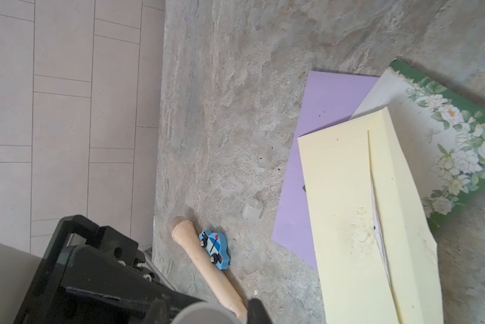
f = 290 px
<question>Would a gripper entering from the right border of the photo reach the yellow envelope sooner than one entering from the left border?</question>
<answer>Yes</answer>
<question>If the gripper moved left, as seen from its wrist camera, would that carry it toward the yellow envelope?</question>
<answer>No</answer>
